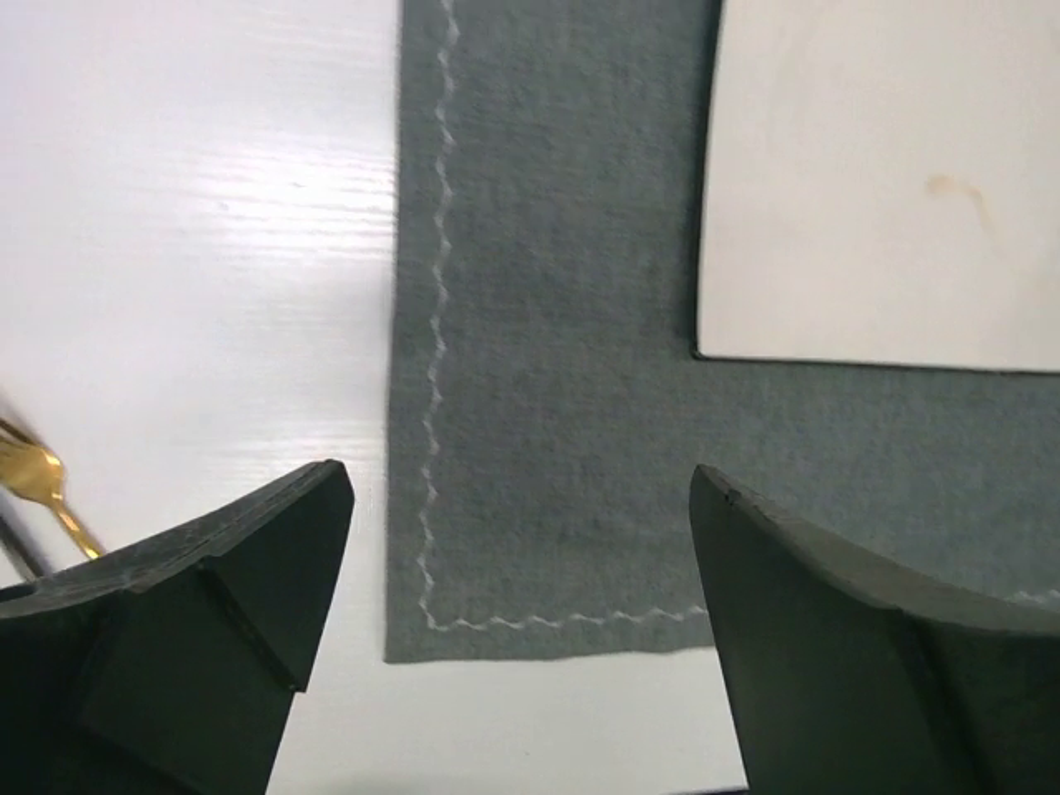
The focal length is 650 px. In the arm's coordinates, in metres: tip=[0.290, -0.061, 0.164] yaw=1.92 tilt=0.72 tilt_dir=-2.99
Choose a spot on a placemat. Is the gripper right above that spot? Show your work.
Placemat: at (557, 413)
Going straight down, the gripper lands at: (476, 376)
Offset right in the image ~ 0.038 m
Offset up in the image ~ -0.018 m
Image right, in the arm's axes = (cos(yaw), sin(yaw)) = (cos(1.92), sin(1.92)) = (-0.342, 0.940)
Image up, in the arm's axes = (-sin(yaw), cos(yaw)) = (-0.940, -0.342)
Move = offset right * image right + offset up * image up = 0.038 * (-0.342, 0.940) + (-0.018) * (-0.940, -0.342) = (0.004, 0.042) m
New position = tip + move = (0.290, -0.061) + (0.004, 0.042) = (0.294, -0.019) m
Length of the move = sqrt(0.004**2 + 0.042**2) = 0.042 m
Lined up (within 0.02 m)? 0.042 >= 0.02, so no
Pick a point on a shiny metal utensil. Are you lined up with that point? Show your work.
Shiny metal utensil: at (30, 471)
Going straight down, the gripper lands at: (476, 376)
Offset right in the image ~ -0.191 m
Offset up in the image ~ -0.036 m
Image right, in the arm's axes = (cos(yaw), sin(yaw)) = (cos(1.92), sin(1.92)) = (-0.342, 0.940)
Image up, in the arm's axes = (-sin(yaw), cos(yaw)) = (-0.940, -0.342)
Move = offset right * image right + offset up * image up = -0.191 * (-0.342, 0.940) + (-0.036) * (-0.940, -0.342) = (0.099, -0.167) m
New position = tip + move = (0.290, -0.061) + (0.099, -0.167) = (0.389, -0.228) m
Length of the move = sqrt(0.099**2 + (-0.167)**2) = 0.194 m
Lined up (within 0.02 m)? 0.194 >= 0.02, so no
